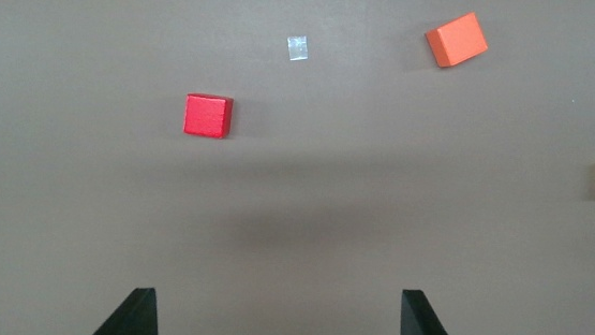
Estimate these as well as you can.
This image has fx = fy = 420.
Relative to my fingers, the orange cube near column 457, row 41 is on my right.
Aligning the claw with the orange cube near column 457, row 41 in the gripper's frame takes 19.1 centimeters right and 15.3 centimeters up.
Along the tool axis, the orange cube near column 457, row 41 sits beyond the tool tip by 35.0 centimeters.
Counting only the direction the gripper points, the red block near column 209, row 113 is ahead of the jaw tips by 35.6 centimeters.
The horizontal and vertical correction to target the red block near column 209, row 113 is 11.0 centimeters left and 6.7 centimeters up.
